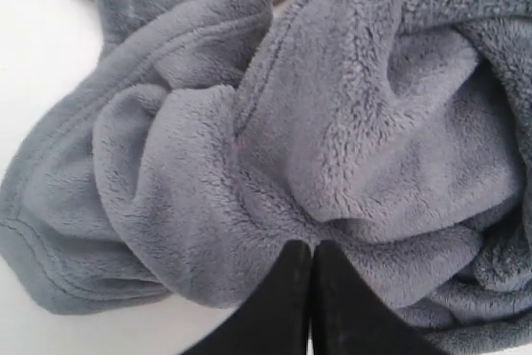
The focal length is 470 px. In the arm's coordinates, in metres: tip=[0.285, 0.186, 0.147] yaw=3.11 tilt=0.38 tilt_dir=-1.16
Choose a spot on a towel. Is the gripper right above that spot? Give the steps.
Towel: pixel (415, 119)
Spot straight below the gripper: (347, 225)
Error right in the image ≈ 0.027 m
Error up in the image ≈ 0.049 m
Image right, in the arm's axes = (cos(yaw), sin(yaw)) = (cos(3.11), sin(3.11)) = (-1.000, 0.032)
Image up, in the arm's axes = (-sin(yaw), cos(yaw)) = (-0.032, -1.000)
Move = error right × image right + error up × image up = 0.027 × (-1.000, 0.032) + 0.049 × (-0.032, -1.000) = (-0.029, -0.048) m
Target = tip + move = (0.285, 0.186) + (-0.029, -0.048) = (0.256, 0.138) m
Distance to move = √((-0.029)² + (-0.048)²) = 0.056 m
Lined up (within 0.02 m)? 0.056 ≥ 0.02, so no
